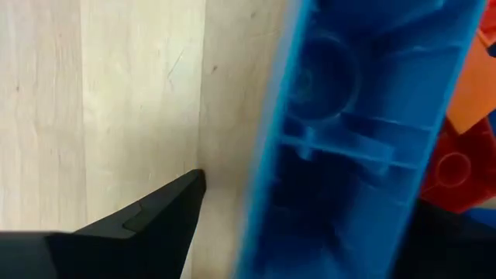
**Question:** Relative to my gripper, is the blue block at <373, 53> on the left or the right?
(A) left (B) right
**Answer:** B

